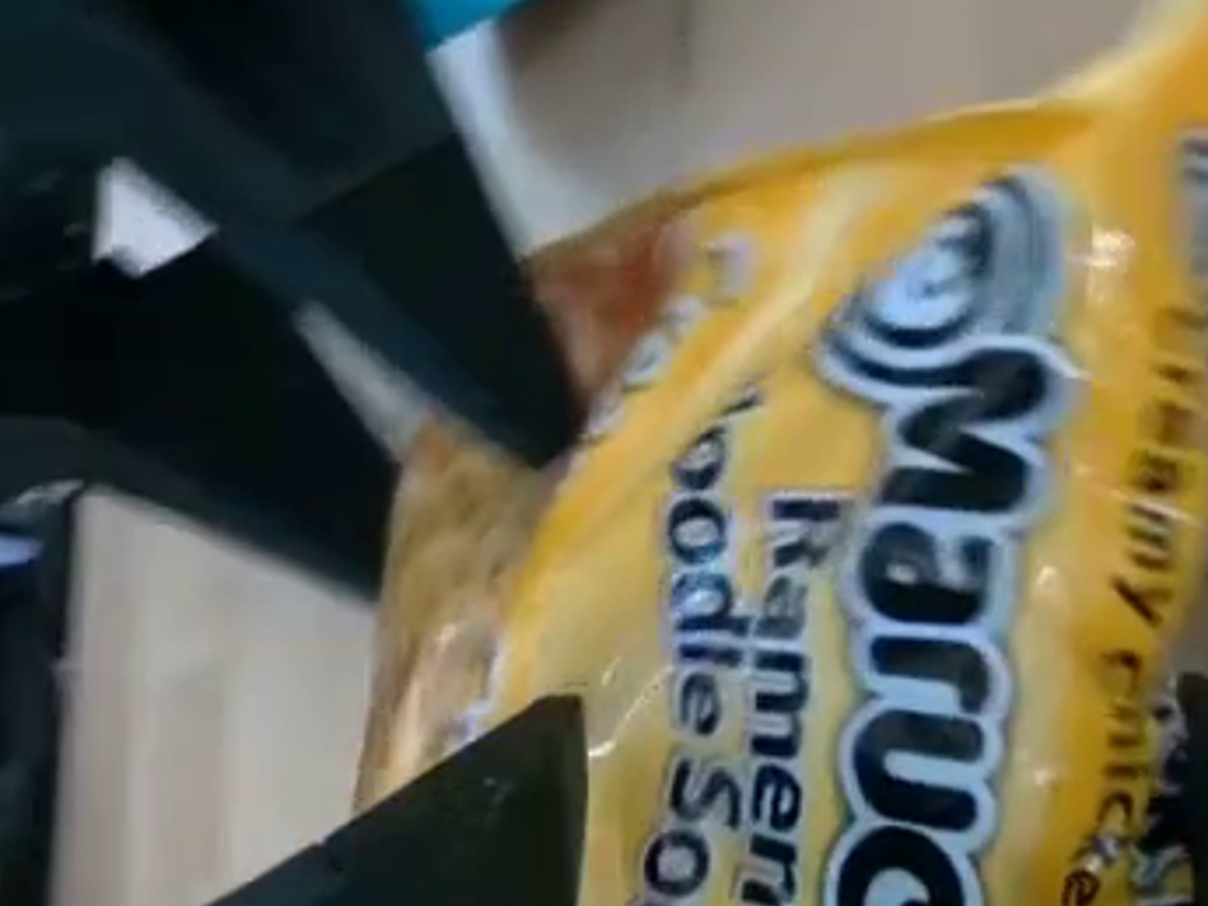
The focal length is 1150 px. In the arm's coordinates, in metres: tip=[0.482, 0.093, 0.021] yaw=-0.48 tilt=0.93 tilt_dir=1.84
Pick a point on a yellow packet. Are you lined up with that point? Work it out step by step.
Yellow packet: pixel (863, 596)
Going straight down, the gripper lands at: (864, 755)
Offset right in the image ≈ 0.011 m
Offset up in the image ≈ 0.011 m
Image right, in the arm's axes = (cos(yaw), sin(yaw)) = (cos(-0.48), sin(-0.48)) = (0.887, -0.462)
Image up, in the arm's axes = (-sin(yaw), cos(yaw)) = (0.462, 0.887)
Move = offset right × image right + offset up × image up = 0.011 × (0.887, -0.462) + 0.011 × (0.462, 0.887) = (0.015, 0.005) m
New position = tip + move = (0.482, 0.093) + (0.015, 0.005) = (0.497, 0.098) m
Distance to move = √(0.015² + 0.005²) = 0.016 m
Lined up (within 0.02 m)? 0.016 < 0.02, so yes
